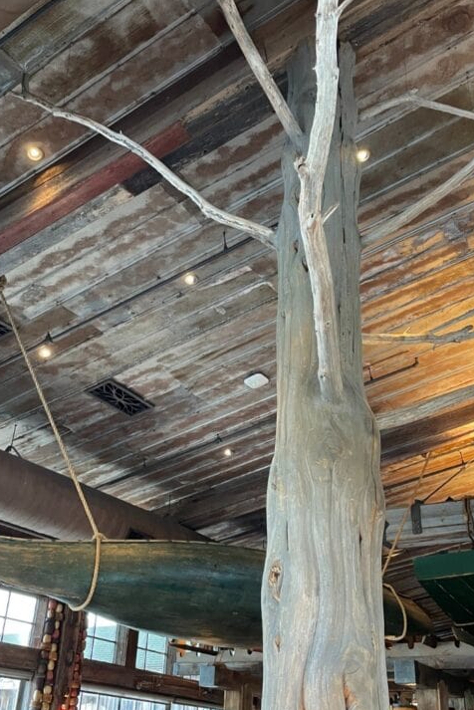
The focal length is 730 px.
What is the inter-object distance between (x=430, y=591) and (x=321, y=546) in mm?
3748

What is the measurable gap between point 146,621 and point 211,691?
767 cm

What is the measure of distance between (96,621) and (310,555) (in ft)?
24.3

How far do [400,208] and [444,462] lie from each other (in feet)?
13.1

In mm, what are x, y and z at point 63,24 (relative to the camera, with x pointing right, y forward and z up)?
(-742, 3104, 1409)

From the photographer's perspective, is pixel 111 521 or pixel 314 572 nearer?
pixel 314 572

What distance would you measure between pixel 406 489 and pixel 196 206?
16.3ft

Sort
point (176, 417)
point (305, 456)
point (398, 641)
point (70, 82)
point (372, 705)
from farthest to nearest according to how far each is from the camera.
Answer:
1. point (398, 641)
2. point (176, 417)
3. point (70, 82)
4. point (305, 456)
5. point (372, 705)

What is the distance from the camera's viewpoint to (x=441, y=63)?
3.48 meters

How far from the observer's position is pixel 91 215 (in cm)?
366

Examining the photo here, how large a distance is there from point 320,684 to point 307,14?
266 centimetres

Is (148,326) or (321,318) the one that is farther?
(148,326)

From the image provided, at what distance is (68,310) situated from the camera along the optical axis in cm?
460

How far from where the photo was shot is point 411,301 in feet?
16.1

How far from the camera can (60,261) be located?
4.29 metres

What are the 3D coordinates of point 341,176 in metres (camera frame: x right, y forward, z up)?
(0.38, 2.69, 0.65)

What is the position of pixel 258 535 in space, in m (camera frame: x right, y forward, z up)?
(0.24, 8.07, -2.00)

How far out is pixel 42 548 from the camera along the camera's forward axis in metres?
2.93

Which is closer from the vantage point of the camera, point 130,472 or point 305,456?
point 305,456

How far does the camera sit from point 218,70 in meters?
3.26

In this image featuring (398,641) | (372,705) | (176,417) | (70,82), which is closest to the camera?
(372,705)

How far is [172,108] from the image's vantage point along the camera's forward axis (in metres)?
3.27

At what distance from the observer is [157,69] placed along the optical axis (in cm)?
328
